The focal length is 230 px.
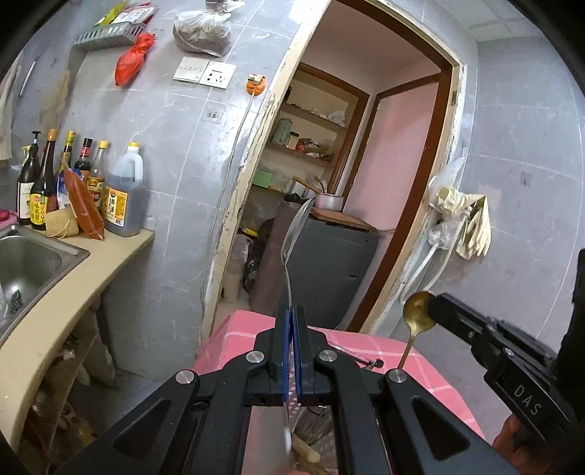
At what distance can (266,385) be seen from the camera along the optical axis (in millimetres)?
69

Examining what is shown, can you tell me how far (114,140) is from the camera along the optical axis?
459 mm

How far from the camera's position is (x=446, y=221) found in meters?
0.697

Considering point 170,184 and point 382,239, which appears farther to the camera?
point 382,239

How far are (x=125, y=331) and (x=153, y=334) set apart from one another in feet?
0.421

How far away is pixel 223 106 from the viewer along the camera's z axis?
0.512 m

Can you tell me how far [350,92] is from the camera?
1599mm

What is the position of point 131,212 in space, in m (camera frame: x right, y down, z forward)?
(-0.416, -0.112, 0.485)

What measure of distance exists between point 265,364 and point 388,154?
1625 mm

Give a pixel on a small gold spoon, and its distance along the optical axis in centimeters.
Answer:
(417,310), 13.7 centimeters

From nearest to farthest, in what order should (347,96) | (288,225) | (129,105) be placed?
(129,105) → (288,225) → (347,96)

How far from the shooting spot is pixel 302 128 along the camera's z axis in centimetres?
179.8

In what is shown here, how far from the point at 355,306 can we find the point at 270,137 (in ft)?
4.867

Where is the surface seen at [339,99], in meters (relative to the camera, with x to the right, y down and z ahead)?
(0.483, -1.476, 1.740)

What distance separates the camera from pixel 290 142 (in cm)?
177.5

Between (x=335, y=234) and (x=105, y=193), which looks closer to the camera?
(x=105, y=193)

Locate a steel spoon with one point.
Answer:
(296, 223)

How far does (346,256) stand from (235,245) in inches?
31.49

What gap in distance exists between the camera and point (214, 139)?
545mm
